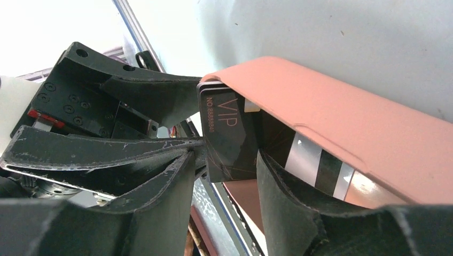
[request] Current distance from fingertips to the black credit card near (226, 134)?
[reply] 2.0cm.
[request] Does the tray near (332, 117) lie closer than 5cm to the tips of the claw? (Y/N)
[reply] N.
